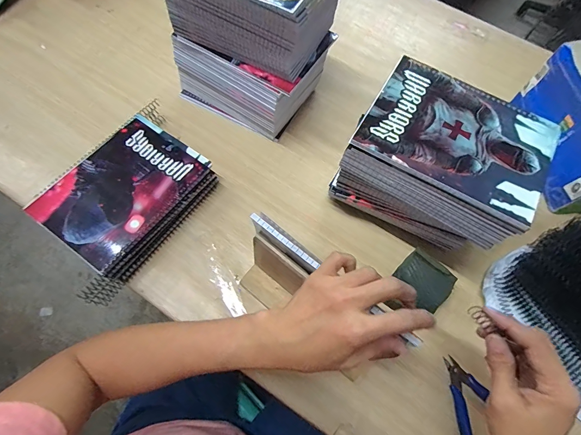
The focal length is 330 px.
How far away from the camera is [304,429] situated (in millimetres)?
533

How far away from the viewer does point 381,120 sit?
0.373 metres

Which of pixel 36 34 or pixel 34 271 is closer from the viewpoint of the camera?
pixel 36 34

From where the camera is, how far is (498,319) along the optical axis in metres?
0.294

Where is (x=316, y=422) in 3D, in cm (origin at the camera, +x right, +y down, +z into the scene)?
(3.2, 25.1, 40.8)

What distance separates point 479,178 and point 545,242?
26.4 centimetres

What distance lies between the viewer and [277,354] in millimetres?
289

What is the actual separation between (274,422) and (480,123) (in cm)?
55.0

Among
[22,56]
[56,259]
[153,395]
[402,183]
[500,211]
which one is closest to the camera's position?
[500,211]

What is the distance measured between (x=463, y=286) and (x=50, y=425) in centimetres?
49.4

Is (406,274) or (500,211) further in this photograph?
(406,274)

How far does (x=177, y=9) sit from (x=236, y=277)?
0.383 m

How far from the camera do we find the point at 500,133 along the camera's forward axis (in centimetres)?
37.4

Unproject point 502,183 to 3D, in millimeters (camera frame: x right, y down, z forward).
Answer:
(222, -36, 348)

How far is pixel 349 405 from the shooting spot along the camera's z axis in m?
0.417

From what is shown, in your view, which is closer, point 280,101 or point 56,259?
point 280,101

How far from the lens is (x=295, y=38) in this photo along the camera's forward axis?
41.0 centimetres

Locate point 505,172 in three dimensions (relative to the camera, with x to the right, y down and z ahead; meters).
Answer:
(0.227, -0.048, 0.353)

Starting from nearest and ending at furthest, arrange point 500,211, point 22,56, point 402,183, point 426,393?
point 500,211
point 402,183
point 426,393
point 22,56

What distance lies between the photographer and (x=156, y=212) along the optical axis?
1.476 ft

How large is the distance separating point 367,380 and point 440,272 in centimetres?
17.5

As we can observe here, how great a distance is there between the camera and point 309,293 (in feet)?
0.968

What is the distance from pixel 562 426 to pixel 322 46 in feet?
1.699
